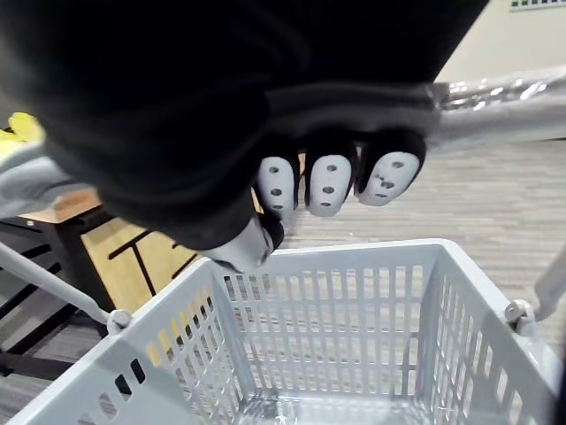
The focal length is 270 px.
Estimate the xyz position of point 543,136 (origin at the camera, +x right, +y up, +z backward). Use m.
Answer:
(0.067, 0.022, -0.066)

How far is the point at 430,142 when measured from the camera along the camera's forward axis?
71mm

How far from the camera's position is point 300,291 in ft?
0.970

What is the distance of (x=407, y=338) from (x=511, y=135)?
275 mm

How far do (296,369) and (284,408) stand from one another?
4.9 centimetres

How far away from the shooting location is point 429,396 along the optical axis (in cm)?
28.3

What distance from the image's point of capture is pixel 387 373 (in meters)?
0.306

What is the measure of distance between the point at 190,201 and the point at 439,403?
317 mm

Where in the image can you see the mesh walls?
(336, 310)

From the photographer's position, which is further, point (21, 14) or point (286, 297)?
point (286, 297)

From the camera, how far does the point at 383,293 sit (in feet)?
0.908

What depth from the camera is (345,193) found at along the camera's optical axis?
0.089 m

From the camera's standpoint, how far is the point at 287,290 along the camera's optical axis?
0.979 ft

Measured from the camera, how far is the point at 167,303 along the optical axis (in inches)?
9.40

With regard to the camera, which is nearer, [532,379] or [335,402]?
[532,379]

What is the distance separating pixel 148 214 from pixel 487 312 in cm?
18.5

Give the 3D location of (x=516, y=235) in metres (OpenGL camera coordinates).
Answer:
(1.127, -0.061, -1.249)

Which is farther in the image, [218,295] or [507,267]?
[507,267]
